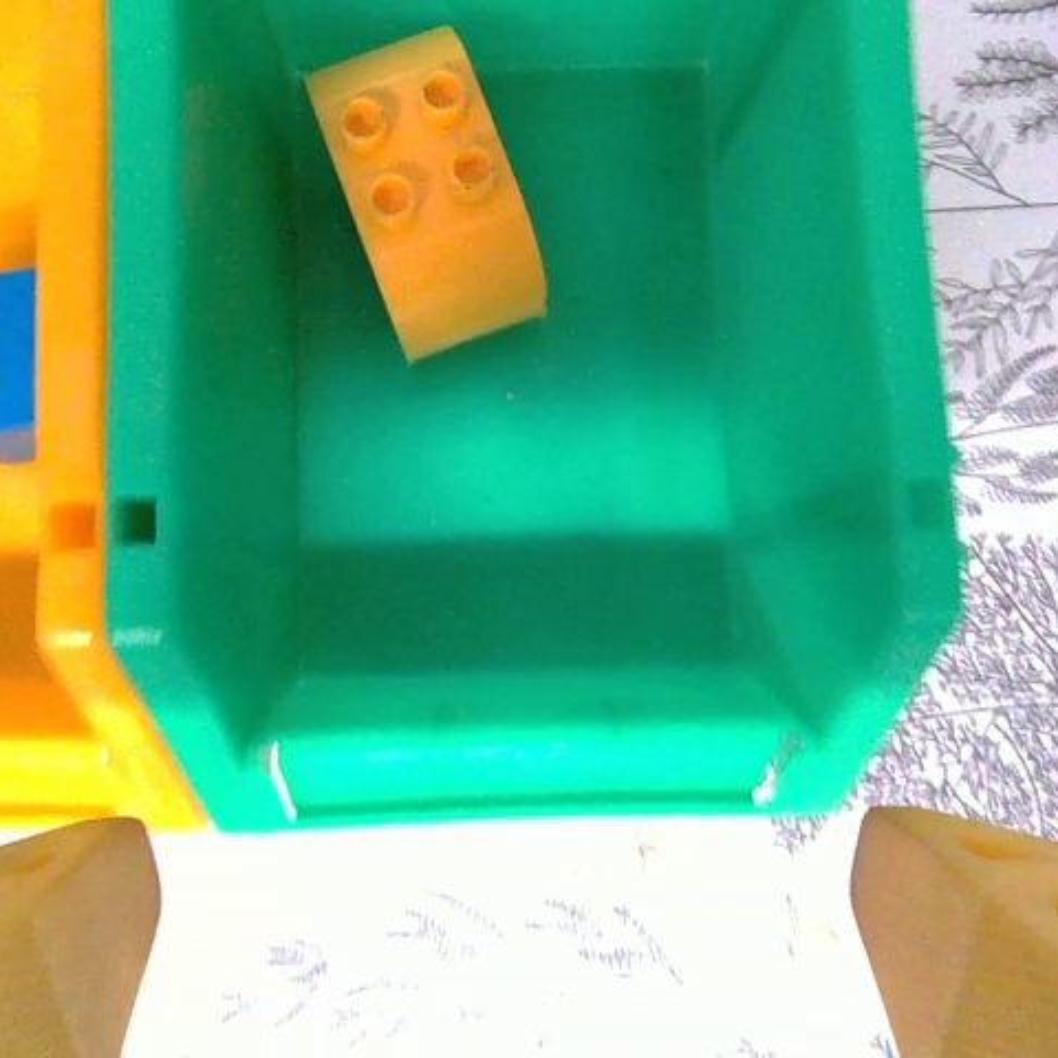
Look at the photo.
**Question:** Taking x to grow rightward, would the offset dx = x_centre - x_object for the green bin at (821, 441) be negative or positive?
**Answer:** Negative

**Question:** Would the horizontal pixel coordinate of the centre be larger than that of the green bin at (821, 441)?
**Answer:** No

